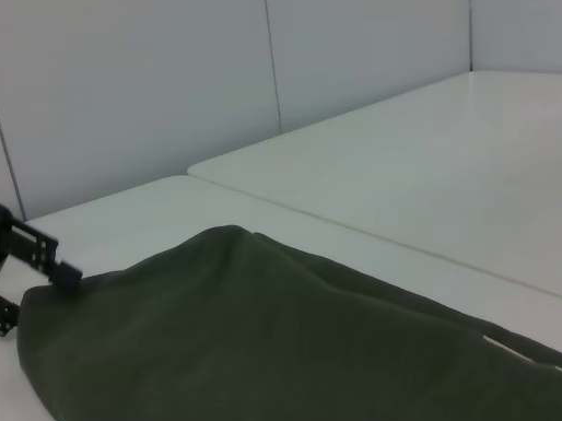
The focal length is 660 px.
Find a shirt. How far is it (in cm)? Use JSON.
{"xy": [311, 354], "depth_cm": 41.4}
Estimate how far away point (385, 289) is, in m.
0.479
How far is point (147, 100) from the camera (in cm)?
84.4
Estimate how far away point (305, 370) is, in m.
0.400
